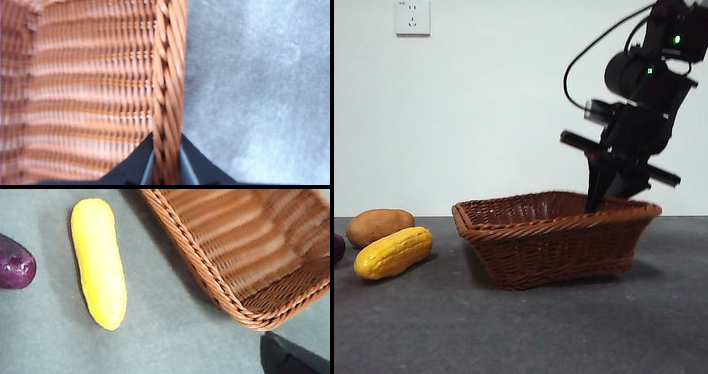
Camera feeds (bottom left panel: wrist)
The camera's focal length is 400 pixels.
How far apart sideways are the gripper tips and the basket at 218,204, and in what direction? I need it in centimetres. 11.0 to the right
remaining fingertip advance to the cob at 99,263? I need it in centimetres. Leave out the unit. 22.4
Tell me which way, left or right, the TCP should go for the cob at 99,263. left
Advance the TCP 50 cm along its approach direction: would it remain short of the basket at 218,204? no
